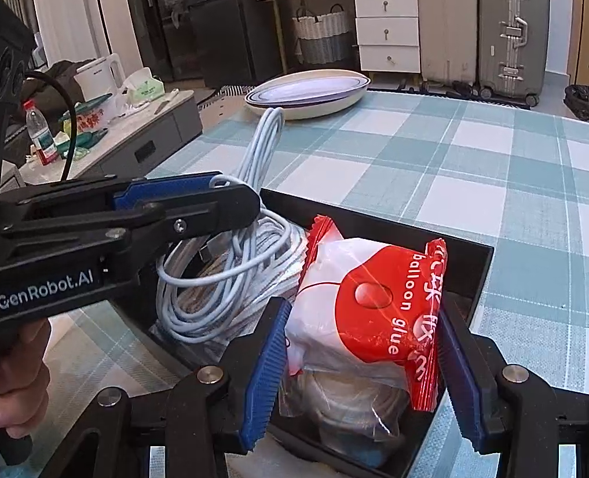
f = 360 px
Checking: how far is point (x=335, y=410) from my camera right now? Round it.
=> roughly 0.11 m
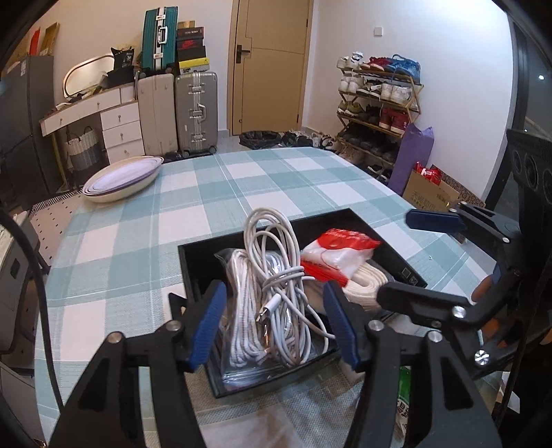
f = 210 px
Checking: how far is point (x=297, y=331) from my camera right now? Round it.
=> roughly 0.13 m
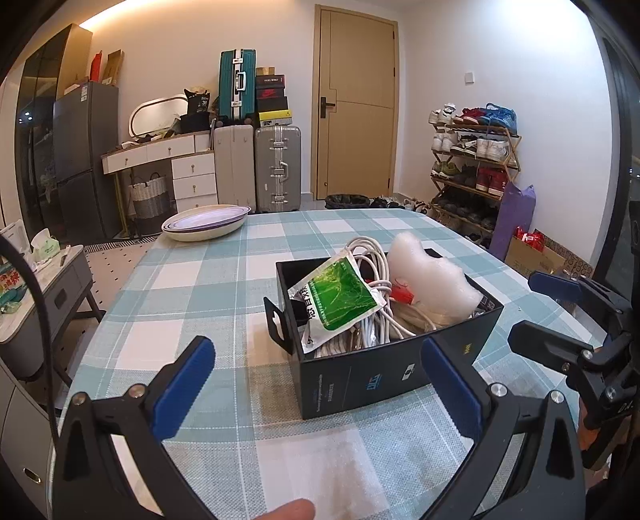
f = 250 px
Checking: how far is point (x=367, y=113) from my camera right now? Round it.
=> roughly 2.12 m
